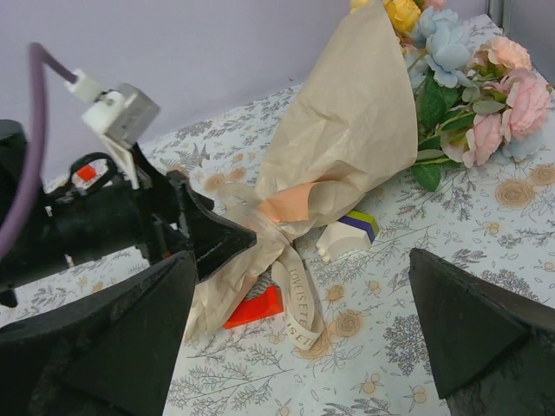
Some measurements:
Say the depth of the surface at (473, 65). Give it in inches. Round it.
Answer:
17 inches
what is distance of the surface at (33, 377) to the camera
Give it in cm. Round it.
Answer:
6 centimetres
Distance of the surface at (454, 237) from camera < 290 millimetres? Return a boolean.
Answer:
false
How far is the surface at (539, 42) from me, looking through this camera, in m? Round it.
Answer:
0.51 metres
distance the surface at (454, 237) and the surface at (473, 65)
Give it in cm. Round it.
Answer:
20 centimetres
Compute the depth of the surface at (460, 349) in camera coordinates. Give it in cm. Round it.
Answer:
10 centimetres
